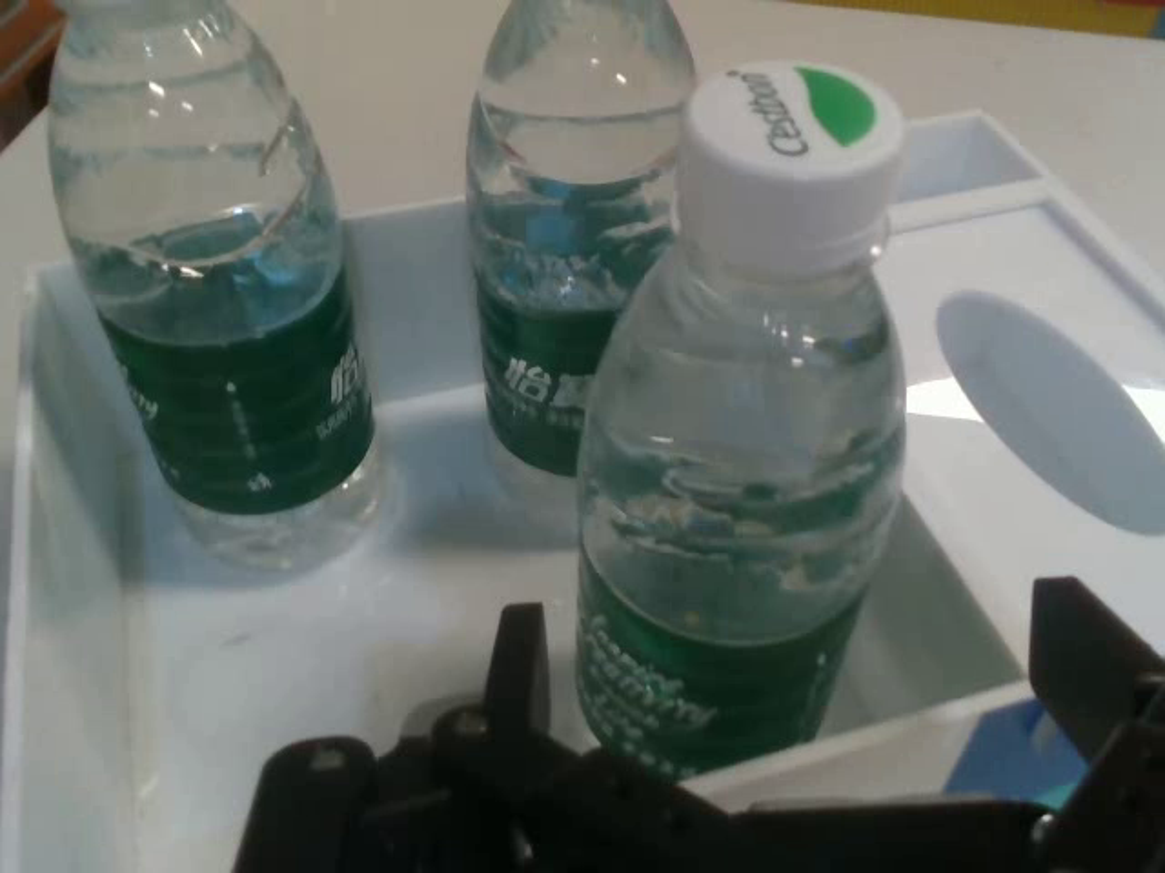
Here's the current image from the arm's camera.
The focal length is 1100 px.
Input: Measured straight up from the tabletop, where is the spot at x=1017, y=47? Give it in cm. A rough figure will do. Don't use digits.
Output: zero centimetres
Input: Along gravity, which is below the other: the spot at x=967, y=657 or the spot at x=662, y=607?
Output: the spot at x=967, y=657
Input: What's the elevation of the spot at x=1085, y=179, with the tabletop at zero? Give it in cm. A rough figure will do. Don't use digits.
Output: zero centimetres
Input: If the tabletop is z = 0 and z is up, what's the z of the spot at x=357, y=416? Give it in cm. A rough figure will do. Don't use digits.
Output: six centimetres
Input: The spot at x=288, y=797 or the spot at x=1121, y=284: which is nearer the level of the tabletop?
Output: the spot at x=1121, y=284
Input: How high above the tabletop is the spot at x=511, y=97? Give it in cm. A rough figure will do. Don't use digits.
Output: fifteen centimetres
